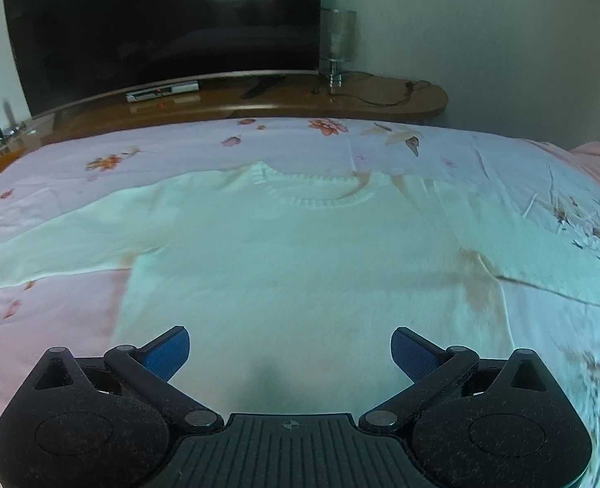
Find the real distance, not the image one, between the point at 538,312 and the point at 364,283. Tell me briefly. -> Looks like 21.2 cm.
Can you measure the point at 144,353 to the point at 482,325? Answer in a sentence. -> I get 27.9 cm.
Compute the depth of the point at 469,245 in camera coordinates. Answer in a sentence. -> It's roughly 32.8 cm from the lens.
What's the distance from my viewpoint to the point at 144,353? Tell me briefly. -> Close to 9.5 cm.
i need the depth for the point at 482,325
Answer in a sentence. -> The depth is 24.8 cm.
